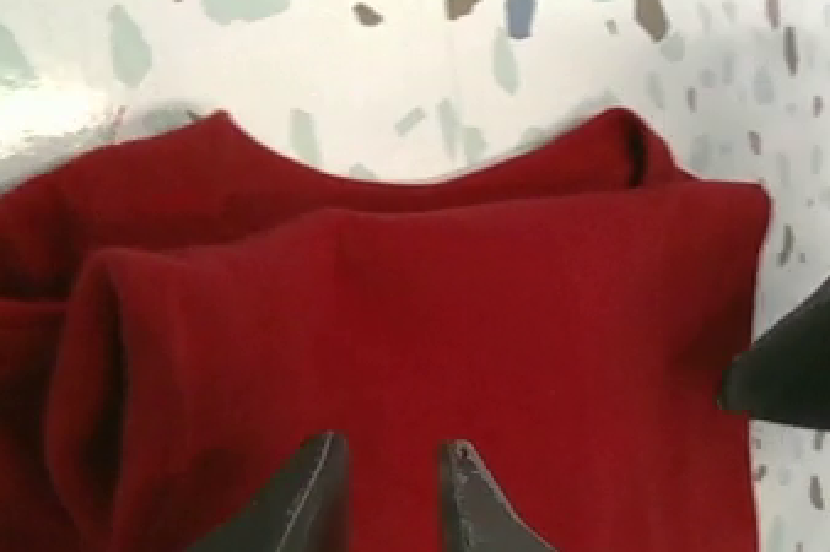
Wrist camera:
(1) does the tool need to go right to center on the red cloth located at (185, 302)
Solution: no
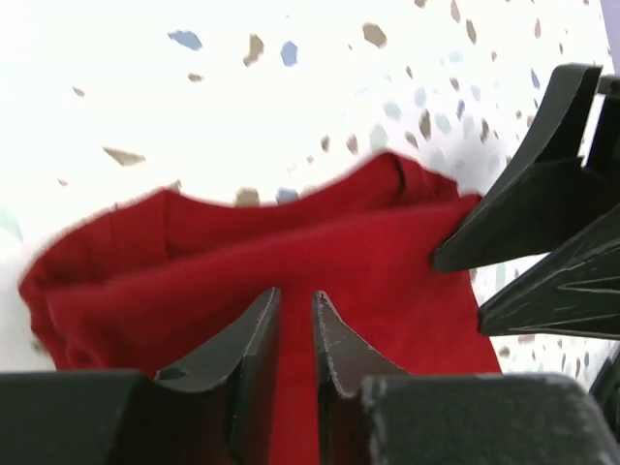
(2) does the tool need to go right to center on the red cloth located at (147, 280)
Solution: no
